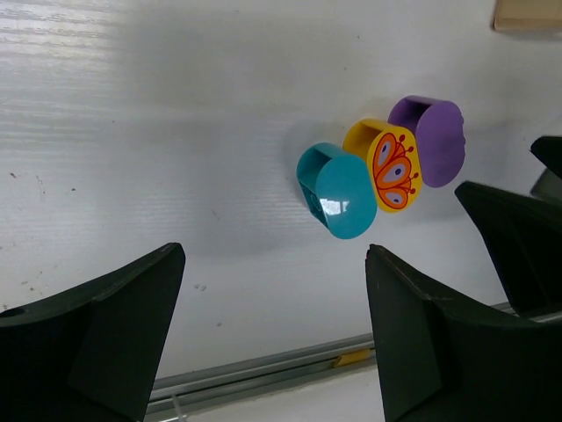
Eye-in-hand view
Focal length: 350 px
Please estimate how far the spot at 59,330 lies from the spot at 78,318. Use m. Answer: Measured point to point, the spot at 59,330 and the spot at 78,318 are 0.007 m apart.
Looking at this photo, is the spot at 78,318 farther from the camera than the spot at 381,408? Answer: No
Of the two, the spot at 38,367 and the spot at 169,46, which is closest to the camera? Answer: Looking at the spot at 38,367 and the spot at 169,46, the camera sits closer to the spot at 38,367.
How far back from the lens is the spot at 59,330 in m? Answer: Relative to the camera, the spot at 59,330 sits at a depth of 0.073 m.
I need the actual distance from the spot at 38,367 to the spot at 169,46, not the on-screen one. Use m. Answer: A straight line from the spot at 38,367 to the spot at 169,46 would be 0.166 m long.
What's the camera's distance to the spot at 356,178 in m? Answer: The spot at 356,178 sits 0.220 m from the camera.
